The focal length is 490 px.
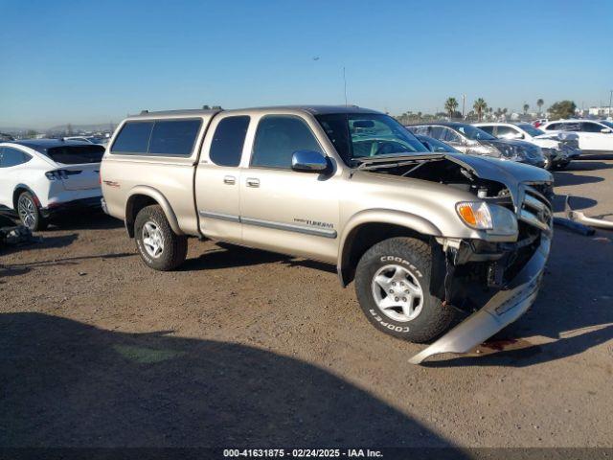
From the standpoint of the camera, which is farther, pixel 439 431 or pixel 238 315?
pixel 238 315

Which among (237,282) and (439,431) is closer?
(439,431)

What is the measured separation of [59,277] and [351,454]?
4.90 m

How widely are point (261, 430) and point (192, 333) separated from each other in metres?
1.60

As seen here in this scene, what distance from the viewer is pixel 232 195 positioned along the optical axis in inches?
206

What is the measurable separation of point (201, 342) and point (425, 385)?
1.91m

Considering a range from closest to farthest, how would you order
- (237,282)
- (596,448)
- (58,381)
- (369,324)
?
(596,448), (58,381), (369,324), (237,282)

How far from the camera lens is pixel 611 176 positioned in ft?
47.9

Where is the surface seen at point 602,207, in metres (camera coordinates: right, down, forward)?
(5.85, -0.44, 9.66)

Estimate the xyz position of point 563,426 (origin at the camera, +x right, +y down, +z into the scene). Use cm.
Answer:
(156, 120, 298)

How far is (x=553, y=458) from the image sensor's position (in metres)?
2.70

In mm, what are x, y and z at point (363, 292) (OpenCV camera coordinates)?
(494, 544, 4250)

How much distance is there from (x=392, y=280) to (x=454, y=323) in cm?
73

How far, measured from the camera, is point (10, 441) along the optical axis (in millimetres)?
2973

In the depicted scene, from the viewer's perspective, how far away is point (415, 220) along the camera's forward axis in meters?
3.82

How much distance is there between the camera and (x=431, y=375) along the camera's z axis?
361 centimetres

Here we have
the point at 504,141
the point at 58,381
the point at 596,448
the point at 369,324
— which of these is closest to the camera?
the point at 596,448

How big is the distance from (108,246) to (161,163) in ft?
8.34

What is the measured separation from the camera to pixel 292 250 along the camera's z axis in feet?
16.1

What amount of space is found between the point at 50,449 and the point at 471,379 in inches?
110

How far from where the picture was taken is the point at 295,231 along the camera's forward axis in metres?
4.78

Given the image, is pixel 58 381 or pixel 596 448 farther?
pixel 58 381

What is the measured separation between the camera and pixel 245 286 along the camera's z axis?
223 inches
